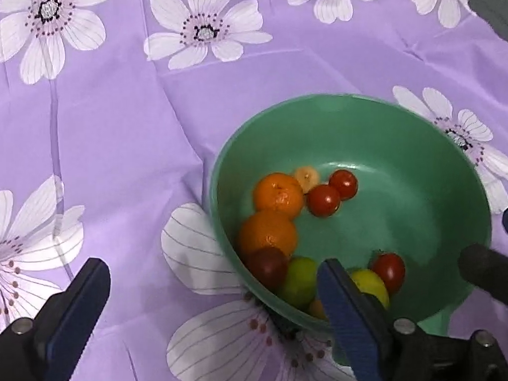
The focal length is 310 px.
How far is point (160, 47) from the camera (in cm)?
51.4
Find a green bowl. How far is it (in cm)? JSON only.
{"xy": [418, 205], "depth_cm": 24.4}
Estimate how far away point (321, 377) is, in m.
0.168
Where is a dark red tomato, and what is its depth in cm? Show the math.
Pixel: (323, 198)
Opposite edges: (316, 186), (331, 215)
Span in the image = sqrt((331 - 316)**2 + (215 - 186)**2) = 33 px
Actual span ~ 2.8 cm
Distance = focal length * actual span / span in the image = 310 * 2.8 / 33 = 26.3 cm
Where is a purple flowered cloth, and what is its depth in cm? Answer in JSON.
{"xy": [55, 125], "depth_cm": 39.4}
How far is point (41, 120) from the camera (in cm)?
40.6
